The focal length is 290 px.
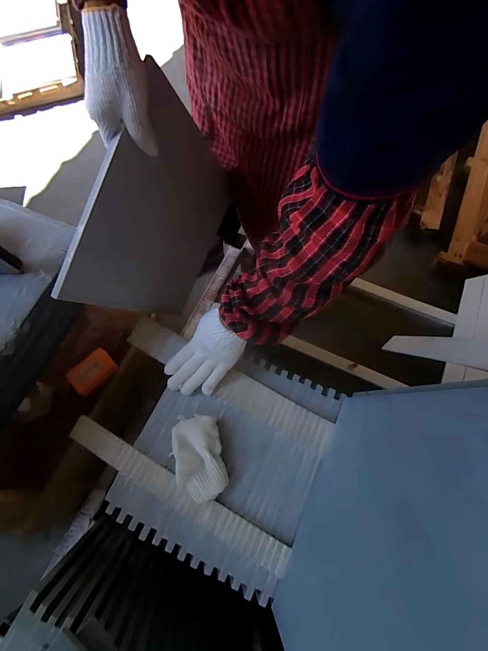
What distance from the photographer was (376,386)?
797 mm

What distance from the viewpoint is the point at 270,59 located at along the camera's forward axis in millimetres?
327

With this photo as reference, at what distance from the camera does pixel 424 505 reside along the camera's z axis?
9.96 inches

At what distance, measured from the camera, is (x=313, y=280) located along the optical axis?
10.97 inches

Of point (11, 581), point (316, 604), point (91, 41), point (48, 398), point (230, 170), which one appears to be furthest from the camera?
point (11, 581)

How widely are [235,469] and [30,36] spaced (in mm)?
2025

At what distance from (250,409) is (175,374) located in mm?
139

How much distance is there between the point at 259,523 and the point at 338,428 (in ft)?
0.60

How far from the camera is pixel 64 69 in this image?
137.9 cm

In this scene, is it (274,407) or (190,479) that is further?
(274,407)

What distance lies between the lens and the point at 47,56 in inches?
53.83

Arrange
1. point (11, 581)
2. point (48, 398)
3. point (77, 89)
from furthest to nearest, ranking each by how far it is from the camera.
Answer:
point (77, 89)
point (11, 581)
point (48, 398)

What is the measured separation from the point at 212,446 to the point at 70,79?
175.2 centimetres

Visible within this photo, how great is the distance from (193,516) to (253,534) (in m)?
0.09

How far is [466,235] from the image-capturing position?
1010 mm

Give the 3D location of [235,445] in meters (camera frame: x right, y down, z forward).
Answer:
(-0.013, 0.194, 0.477)

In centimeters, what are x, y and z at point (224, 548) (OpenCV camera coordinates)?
(-2.9, 32.4, 42.7)

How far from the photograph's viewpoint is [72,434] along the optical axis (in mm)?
478

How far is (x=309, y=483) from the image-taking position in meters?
0.45

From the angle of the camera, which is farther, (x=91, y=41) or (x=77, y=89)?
(x=77, y=89)

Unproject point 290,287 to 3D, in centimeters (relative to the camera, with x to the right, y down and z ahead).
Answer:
(4.9, -4.0, 30.9)

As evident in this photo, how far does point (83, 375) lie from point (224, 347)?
1.283 ft

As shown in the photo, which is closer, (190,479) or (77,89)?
(190,479)
